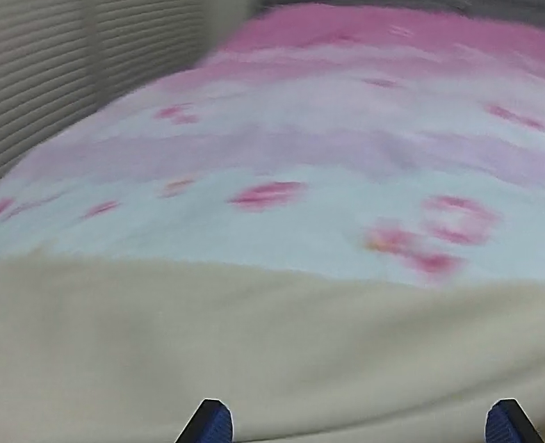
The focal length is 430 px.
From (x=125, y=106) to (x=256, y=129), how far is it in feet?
1.707

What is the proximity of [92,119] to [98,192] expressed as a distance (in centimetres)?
43.7

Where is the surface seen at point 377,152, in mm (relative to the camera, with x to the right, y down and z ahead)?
(127, -87, 514)

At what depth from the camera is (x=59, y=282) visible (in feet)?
1.288

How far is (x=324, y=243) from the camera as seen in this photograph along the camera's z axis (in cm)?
37.3

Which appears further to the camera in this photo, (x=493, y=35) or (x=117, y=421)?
(x=493, y=35)

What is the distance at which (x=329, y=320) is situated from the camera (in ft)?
0.973

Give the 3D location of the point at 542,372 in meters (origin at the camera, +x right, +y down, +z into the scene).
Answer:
(0.161, 0.088, 0.209)

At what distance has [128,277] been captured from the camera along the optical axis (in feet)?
1.225

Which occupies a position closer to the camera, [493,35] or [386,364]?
[386,364]

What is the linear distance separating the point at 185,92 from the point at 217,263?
0.755 metres

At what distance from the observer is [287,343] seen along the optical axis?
0.946ft

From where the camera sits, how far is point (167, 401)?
265 mm

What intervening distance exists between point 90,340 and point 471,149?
46.2 centimetres

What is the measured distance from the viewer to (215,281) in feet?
1.168

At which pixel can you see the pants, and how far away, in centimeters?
(353, 367), 25.6 centimeters

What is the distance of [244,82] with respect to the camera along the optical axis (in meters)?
1.013

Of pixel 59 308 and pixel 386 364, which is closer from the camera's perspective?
pixel 386 364
